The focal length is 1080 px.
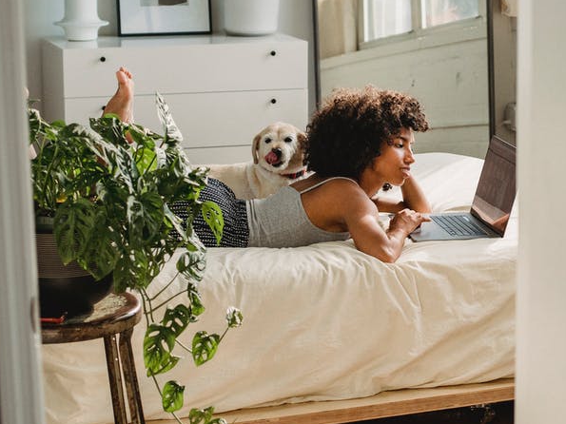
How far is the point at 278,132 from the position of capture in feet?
11.4

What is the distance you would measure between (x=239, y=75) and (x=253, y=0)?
1.25ft

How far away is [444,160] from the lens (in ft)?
12.6

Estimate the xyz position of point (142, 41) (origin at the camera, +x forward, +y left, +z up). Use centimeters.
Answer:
(475, 60, 73)

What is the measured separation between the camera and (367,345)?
9.07 feet

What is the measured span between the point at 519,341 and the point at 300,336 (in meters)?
1.01

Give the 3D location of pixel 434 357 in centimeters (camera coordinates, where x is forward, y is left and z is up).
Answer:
(283, -40, -38)

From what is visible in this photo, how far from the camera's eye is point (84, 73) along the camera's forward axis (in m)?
4.50

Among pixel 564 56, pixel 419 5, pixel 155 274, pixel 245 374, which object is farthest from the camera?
pixel 419 5

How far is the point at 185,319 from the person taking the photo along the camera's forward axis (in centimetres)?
227

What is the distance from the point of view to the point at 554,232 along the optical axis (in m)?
1.65

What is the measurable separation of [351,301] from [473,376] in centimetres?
41

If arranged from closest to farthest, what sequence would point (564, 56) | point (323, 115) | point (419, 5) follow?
point (564, 56) → point (323, 115) → point (419, 5)

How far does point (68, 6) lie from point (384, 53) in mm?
1344

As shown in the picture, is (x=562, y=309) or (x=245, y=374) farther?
(x=245, y=374)

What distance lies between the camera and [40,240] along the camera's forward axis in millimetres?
2109

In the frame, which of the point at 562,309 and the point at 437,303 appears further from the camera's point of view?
the point at 437,303

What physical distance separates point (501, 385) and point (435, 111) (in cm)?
178

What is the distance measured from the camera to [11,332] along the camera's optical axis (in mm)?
1390

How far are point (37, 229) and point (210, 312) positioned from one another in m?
0.65

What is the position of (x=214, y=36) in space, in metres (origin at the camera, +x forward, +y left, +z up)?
(4.95, 0.31, 0.79)

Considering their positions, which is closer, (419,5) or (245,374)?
(245,374)

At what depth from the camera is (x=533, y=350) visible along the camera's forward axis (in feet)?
5.67
